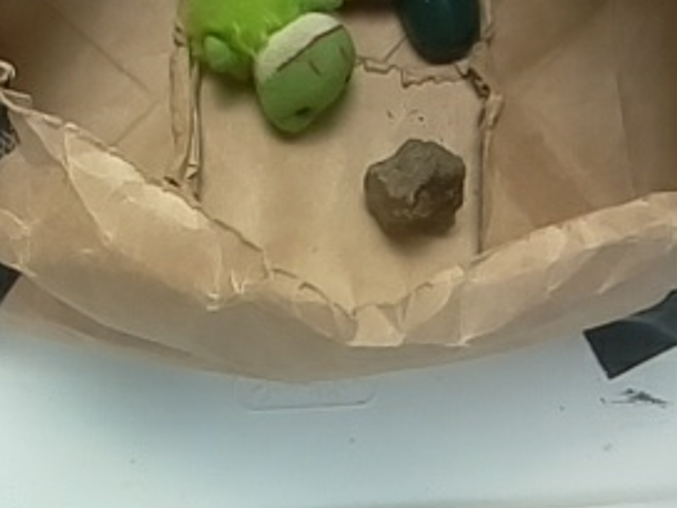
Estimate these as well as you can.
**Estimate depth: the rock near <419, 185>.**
Maybe 28.7 cm.

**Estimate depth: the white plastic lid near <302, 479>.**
Maybe 28.4 cm.

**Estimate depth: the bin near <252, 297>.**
Maybe 15.2 cm.

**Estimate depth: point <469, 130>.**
Maybe 31.8 cm.

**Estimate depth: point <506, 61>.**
Maybe 31.9 cm.

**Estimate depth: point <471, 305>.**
Maybe 16.3 cm.

